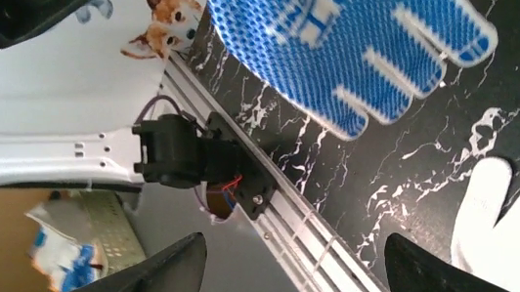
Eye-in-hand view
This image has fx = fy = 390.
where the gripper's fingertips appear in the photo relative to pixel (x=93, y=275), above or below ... above
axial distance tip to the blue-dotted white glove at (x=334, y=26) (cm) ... 9.0
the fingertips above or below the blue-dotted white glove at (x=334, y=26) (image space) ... below
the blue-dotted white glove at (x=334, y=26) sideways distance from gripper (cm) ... right by 1.8
